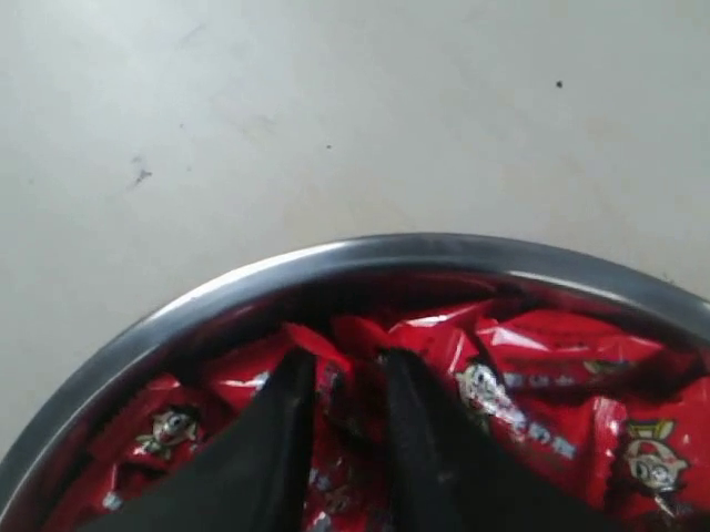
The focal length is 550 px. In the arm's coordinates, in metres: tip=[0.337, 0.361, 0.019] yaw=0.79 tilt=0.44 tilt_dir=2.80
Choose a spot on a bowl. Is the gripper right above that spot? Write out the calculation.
Bowl: at (403, 270)
Spot straight below the gripper: (357, 378)
Offset right in the picture ≈ 0.011 m
Offset up in the picture ≈ 0.025 m
Picture right, in the arm's axes = (cos(yaw), sin(yaw)) = (cos(0.79), sin(0.79)) = (0.704, 0.710)
Picture up, in the arm's axes = (-sin(yaw), cos(yaw)) = (-0.710, 0.704)
Move = offset right × picture right + offset up × picture up = 0.011 × (0.704, 0.710) + 0.025 × (-0.710, 0.704) = (-0.010, 0.025) m
New position = tip + move = (0.337, 0.361) + (-0.010, 0.025) = (0.327, 0.386) m
Distance to move = √((-0.010)² + 0.025²) = 0.027 m
Lined up (within 0.02 m)? 0.027 ≥ 0.02, so no
